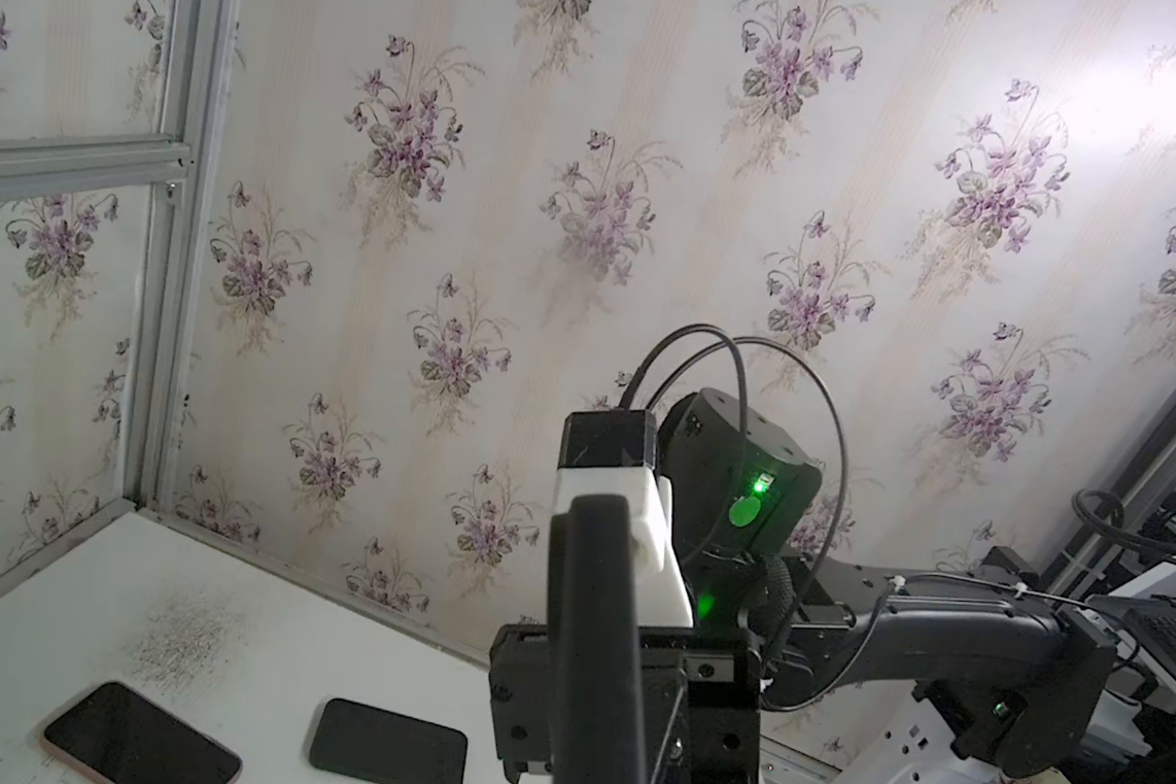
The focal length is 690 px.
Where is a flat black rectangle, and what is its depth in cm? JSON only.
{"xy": [388, 748], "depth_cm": 69.7}
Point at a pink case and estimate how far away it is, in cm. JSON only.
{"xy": [144, 752], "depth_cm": 59.6}
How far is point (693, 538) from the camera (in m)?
0.317
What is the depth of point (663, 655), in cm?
25.4
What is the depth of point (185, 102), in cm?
69.4
